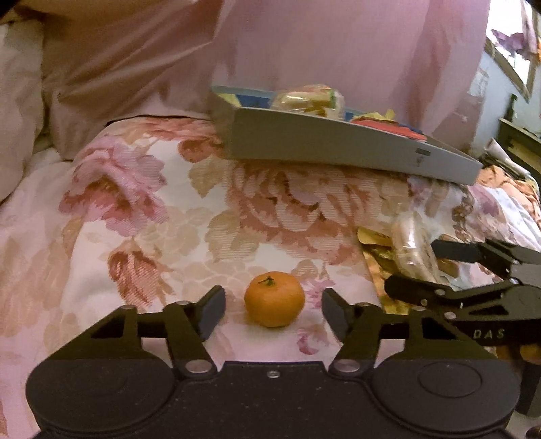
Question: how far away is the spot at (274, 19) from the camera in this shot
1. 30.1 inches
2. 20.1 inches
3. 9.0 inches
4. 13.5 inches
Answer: 4.

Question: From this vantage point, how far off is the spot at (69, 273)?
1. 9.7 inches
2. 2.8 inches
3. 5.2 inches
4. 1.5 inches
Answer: 3.

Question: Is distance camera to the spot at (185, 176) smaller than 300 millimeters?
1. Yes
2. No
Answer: 1.

